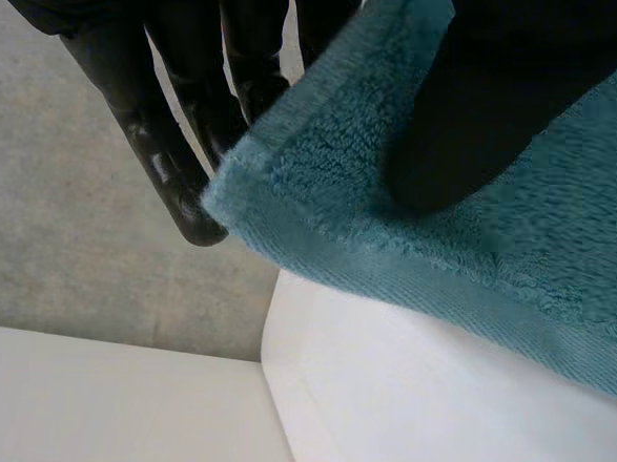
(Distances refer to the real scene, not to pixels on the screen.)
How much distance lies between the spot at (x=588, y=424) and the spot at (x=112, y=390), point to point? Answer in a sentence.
The spot at (x=112, y=390) lies at a distance from the spot at (x=588, y=424) of about 41 cm.
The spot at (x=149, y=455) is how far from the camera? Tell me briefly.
The depth of the spot at (x=149, y=455) is 34 cm.
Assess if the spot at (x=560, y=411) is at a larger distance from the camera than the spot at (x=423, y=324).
no
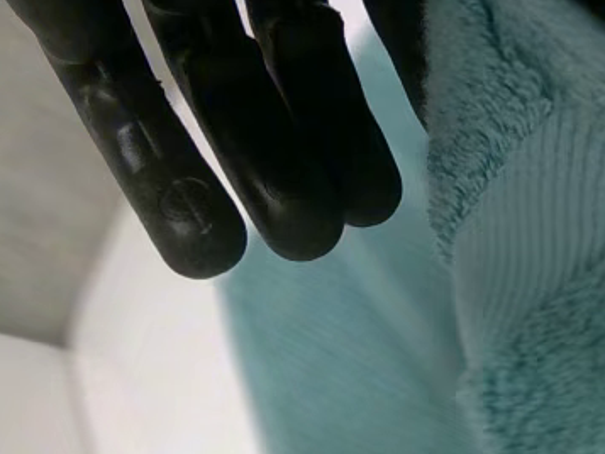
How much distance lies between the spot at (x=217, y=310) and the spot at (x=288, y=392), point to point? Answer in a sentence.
The spot at (x=288, y=392) lies at a distance from the spot at (x=217, y=310) of about 12 cm.
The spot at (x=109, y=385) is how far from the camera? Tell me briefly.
The depth of the spot at (x=109, y=385) is 53 cm.
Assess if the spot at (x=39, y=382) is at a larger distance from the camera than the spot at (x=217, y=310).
yes
